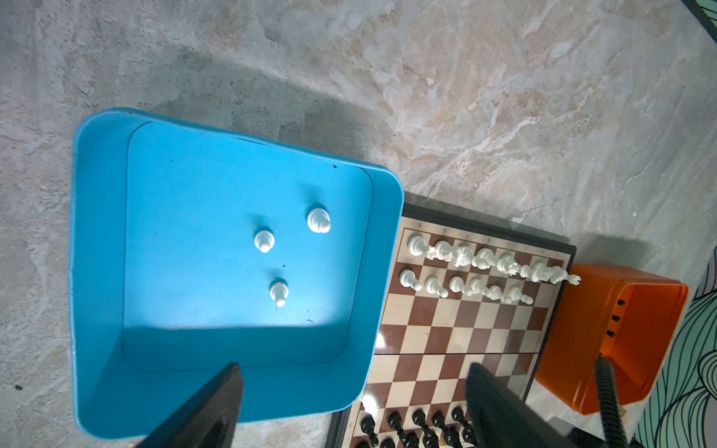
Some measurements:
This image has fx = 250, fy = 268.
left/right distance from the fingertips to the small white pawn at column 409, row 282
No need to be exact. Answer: right: 5 cm
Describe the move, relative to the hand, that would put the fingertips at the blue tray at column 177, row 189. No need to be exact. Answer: left: 12 cm, then up: 3 cm, then forward: 12 cm
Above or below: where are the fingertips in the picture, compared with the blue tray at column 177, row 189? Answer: below
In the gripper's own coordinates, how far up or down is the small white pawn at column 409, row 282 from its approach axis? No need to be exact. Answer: down: 6 cm
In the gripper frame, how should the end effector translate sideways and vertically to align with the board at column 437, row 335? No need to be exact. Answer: right: 9 cm, then down: 13 cm
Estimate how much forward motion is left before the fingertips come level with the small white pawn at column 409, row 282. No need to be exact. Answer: 13 cm
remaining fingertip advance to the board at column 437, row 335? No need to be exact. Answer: 14 cm
